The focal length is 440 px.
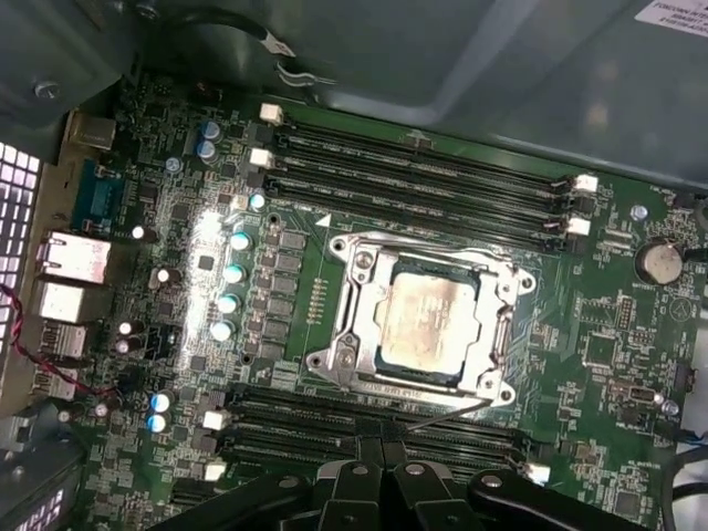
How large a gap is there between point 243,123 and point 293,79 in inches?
1.35

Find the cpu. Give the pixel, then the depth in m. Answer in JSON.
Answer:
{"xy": [430, 321], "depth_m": 0.206}

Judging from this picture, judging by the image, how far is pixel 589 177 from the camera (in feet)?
0.664

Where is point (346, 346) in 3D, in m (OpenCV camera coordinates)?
(-0.002, 0.035, 0.205)

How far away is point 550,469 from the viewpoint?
199 mm

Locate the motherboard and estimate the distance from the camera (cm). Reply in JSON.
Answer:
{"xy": [278, 333], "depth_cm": 20.2}

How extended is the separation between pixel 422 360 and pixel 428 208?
73 millimetres

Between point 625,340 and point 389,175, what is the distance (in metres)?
0.147

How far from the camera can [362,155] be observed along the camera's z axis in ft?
0.688

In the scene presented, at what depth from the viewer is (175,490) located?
195 millimetres

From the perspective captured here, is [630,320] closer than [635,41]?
No

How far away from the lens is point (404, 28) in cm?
14.4

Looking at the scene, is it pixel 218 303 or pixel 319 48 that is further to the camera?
pixel 218 303

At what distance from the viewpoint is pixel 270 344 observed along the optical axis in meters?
0.203

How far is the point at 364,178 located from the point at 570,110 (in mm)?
91

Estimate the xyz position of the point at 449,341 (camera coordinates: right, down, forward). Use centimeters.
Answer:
(4.6, 3.3, 20.7)

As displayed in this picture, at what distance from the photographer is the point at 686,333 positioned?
22.6 cm

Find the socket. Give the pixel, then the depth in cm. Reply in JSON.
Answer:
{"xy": [344, 337], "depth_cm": 20.7}

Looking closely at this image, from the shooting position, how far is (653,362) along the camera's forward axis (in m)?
0.224

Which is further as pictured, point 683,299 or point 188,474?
point 683,299
